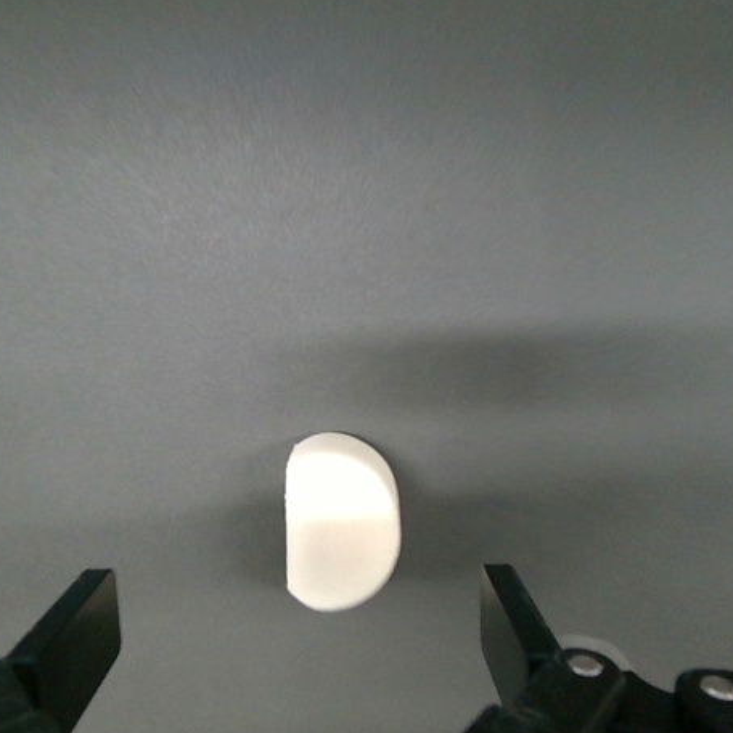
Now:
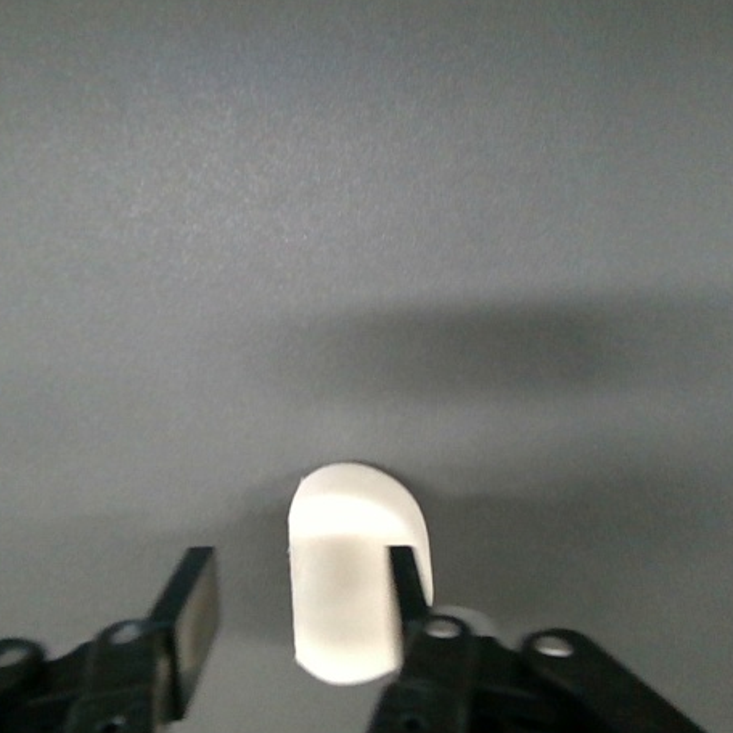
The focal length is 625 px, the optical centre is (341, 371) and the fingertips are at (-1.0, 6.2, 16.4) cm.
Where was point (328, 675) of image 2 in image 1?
[319, 605]
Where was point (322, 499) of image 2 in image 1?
[315, 456]
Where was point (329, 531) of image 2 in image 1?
[322, 487]
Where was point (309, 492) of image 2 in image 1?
[303, 452]
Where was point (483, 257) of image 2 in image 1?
[449, 268]
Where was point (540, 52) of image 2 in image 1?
[498, 112]
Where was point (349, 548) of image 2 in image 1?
[335, 497]
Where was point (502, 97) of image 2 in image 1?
[468, 141]
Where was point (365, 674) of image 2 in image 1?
[352, 600]
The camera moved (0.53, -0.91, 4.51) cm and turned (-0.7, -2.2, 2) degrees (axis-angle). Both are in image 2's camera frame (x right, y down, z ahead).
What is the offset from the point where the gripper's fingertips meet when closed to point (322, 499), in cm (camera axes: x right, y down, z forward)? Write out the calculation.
Match in image 1: (315, 456)
Lens distortion: small
Corrected for the turn = (315, 456) rotated by (0.7, 2.2, -2) degrees = (342, 449)
Shift in y = 449 - 499 = -50 px
Pixels from centre = 449 - 371 = 78 px
Depth = (focal length * move down - pixels from centre * move ahead) / shift = (625 * (-0.91) - 78 * 4.51) / (-50) = (-568.75 - 351.78) / (-50) = -920.53 / (-50) = 18.4 cm
Right of the camera = (x - centre x) * depth / focal length = (322 - 341) * 18.4 / 625 = -0.6 cm
Down from the camera = (y - centre y) * depth / focal length = (499 - 371) * 18.4 / 625 = 3.8 cm
From the fingertips = (right, down, depth) - fingertips = (-0.6, 3.8, 18.4) - (-1.0, 6.2, 16.4) = (0.4, -2.4, 2.0) cm
Between the fingers? no
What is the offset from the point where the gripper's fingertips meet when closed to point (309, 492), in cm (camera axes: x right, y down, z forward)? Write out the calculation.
Match in image 1: (303, 452)
Lens distortion: small
Corrected for the turn = (303, 452) rotated by (0.7, 2.2, -2) degrees = (330, 445)
Shift in y = 445 - 492 = -47 px
Pixels from centre = 445 - 371 = 74 px
Depth = (focal length * move down - pixels from centre * move ahead) / shift = (625 * (-0.91) - 74 * 4.51) / (-47) = (-568.75 - 333.74) / (-47) = -902.49 / (-47) = 19.2 cm
Right of the camera = (x - centre x) * depth / focal length = (309 - 341) * 19.2 / 625 = -1.0 cm
Down from the camera = (y - centre y) * depth / focal length = (492 - 371) * 19.2 / 625 = 3.7 cm
From the fingertips = (right, down, depth) - fingertips = (-1.0, 3.7, 19.2) - (-1.0, 6.2, 16.4) = (0.0, -2.5, 2.8) cm
Between the fingers? no
